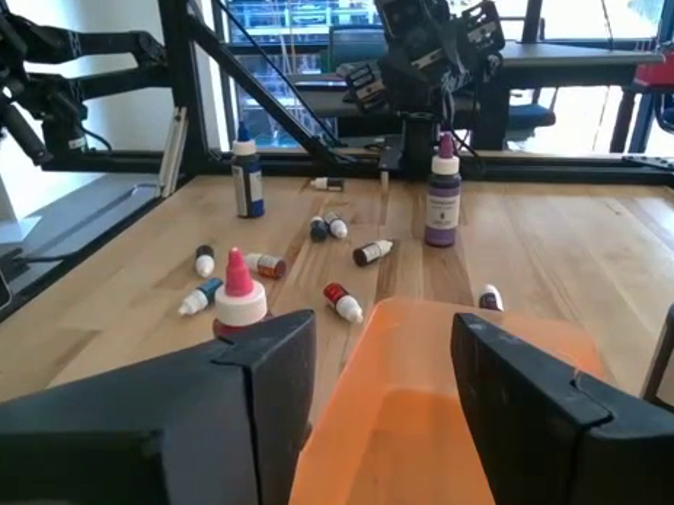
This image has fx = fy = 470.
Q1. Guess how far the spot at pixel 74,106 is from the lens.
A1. Around 77.1 centimetres.

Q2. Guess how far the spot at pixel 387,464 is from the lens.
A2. Around 27.0 centimetres.

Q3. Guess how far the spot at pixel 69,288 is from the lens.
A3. Around 45.8 centimetres.

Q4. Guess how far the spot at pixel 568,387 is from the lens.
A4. Around 6.8 centimetres.

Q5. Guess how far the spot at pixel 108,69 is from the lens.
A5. Around 87.7 centimetres.

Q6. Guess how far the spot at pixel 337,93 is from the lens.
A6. Around 108.3 centimetres.

